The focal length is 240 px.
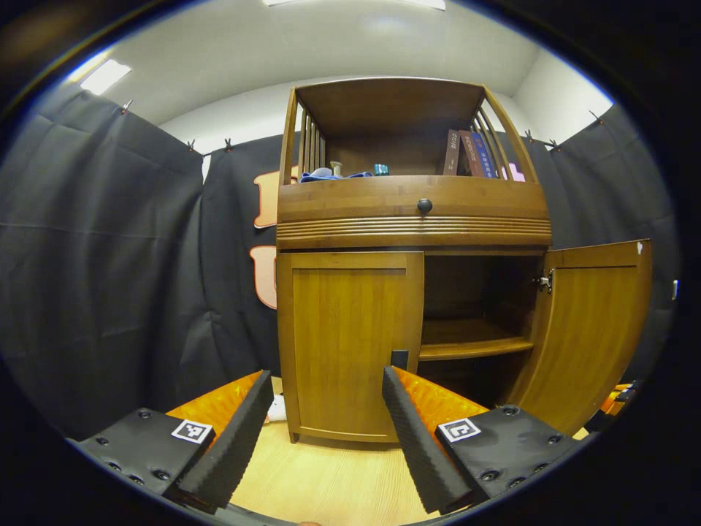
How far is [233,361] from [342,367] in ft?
2.881

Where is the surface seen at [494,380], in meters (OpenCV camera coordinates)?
(0.438, 0.387, 0.512)

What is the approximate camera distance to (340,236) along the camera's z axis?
421 mm

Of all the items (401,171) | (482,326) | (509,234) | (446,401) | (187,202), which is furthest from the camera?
(187,202)

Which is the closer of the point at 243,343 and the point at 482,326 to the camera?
the point at 482,326

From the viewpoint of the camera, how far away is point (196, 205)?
1.017 meters

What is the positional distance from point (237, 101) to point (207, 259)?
1.299m

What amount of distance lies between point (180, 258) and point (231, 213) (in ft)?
1.220

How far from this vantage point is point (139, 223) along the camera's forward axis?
0.647 metres

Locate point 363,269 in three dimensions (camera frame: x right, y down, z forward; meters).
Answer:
(0.023, 0.013, 0.421)

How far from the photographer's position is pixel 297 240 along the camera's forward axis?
439 millimetres

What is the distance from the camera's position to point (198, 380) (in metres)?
0.826

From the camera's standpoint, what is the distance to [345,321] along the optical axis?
42.7 centimetres

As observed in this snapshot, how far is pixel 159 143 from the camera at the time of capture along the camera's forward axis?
0.690 metres

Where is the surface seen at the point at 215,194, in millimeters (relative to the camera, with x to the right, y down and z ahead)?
(-725, -429, 1067)

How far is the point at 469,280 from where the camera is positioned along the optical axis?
0.758m

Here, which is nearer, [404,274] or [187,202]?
[404,274]

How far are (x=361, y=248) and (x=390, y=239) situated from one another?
0.057m

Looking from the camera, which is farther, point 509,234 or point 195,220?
point 195,220

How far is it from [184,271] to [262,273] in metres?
0.397

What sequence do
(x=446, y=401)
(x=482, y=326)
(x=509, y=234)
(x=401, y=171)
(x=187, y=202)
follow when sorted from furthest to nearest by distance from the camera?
(x=187, y=202)
(x=401, y=171)
(x=482, y=326)
(x=509, y=234)
(x=446, y=401)

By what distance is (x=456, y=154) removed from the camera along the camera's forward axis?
0.568 meters

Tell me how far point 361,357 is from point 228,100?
1.964 m
